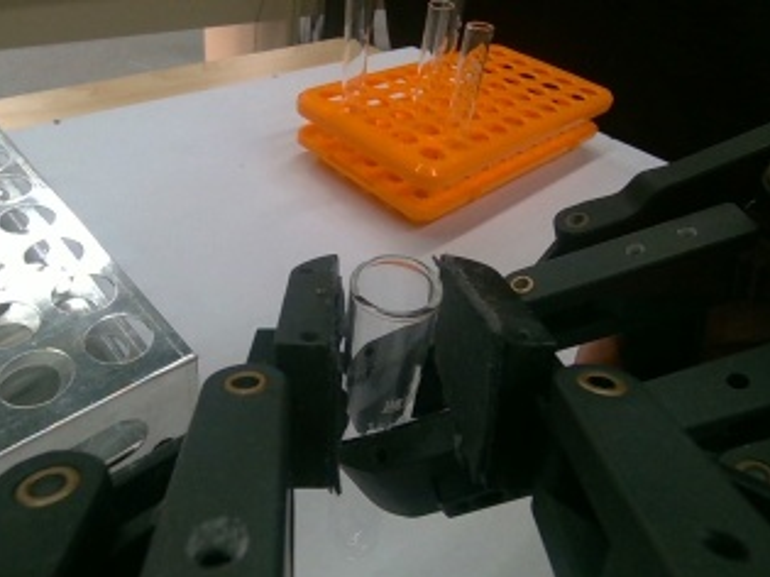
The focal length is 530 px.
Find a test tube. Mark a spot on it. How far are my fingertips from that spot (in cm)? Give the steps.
Where the fingertips would meet: pixel (381, 302), depth ≈ 11.2 cm
Test tube: pixel (387, 370), depth ≈ 9.6 cm
Forward = object depth − fingertip depth = 9.6 − 11.2 = -1.6 cm
Right of the fingertips ≈ 0.0 cm
Down from the fingertips ≈ 1.2 cm
Straight-line distance = √(forward² + right² + down²) = √((-1.6)² + 0.0² + 1.2²) = 2.0 cm
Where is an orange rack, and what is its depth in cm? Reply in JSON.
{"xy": [426, 165], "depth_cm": 30.5}
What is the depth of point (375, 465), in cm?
10.0
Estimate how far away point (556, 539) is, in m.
0.071
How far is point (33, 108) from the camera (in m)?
0.439
